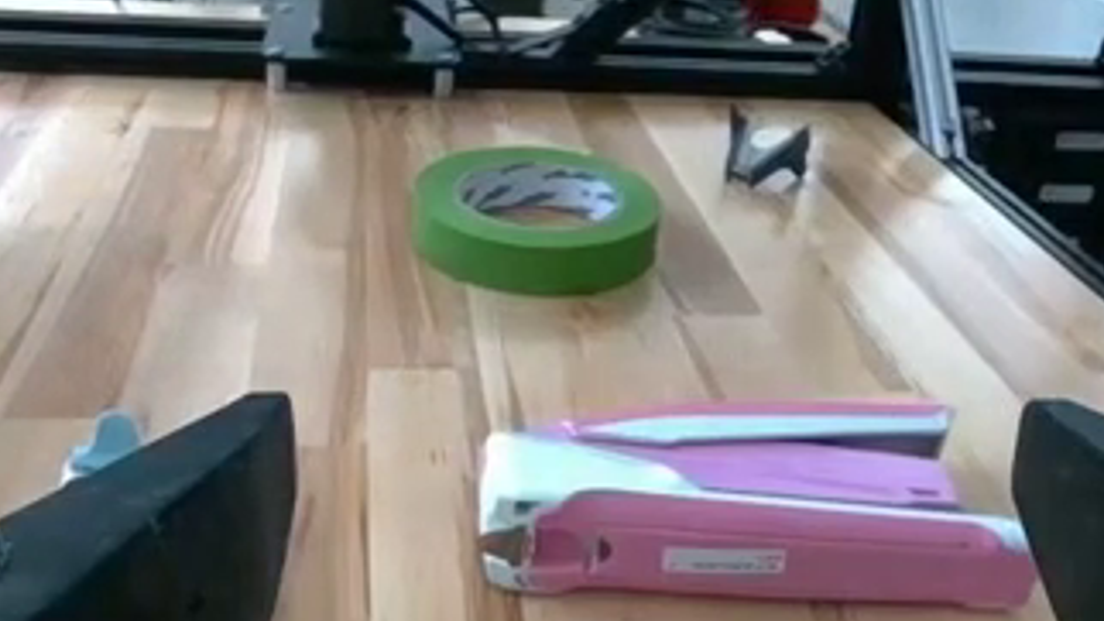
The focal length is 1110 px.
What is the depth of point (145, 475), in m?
0.083
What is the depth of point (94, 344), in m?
0.437
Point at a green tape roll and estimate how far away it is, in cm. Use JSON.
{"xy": [488, 193], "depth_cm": 55.7}
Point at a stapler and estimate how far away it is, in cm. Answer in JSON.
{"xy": [735, 502], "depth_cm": 33.2}
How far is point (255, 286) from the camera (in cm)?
48.9
